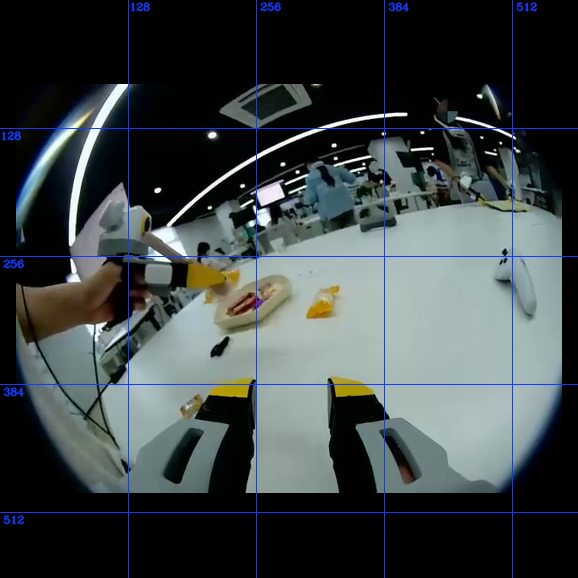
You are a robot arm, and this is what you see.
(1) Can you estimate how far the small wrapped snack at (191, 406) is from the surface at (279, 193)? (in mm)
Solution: The direct distance between the surface at (279, 193) and the small wrapped snack at (191, 406) works out to 3097mm.
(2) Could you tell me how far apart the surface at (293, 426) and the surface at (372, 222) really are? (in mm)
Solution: The distance from the surface at (293, 426) to the surface at (372, 222) is 740mm.
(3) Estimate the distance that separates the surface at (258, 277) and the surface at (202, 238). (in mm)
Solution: In the real scene, the surface at (258, 277) and the surface at (202, 238) are separated by 5195mm, point to point.
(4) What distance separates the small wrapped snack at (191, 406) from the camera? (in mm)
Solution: The distance from the camera to the small wrapped snack at (191, 406) is 183mm.
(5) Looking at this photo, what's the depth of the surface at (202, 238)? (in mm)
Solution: The distance from the camera to the surface at (202, 238) comes out to 4844mm.
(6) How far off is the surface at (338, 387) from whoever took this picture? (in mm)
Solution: The surface at (338, 387) lies at roughly 88mm from the camera.
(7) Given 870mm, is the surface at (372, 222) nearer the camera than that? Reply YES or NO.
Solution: YES.
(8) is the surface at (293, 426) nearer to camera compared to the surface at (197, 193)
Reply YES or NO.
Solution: YES.
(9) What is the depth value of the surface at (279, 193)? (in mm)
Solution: The depth of the surface at (279, 193) is 2665mm.
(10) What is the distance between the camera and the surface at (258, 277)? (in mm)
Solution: The camera sees the surface at (258, 277) at a depth of 682mm.
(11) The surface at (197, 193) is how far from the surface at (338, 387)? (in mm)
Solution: The straight-line distance between the surface at (338, 387) and the surface at (197, 193) is 5022mm.
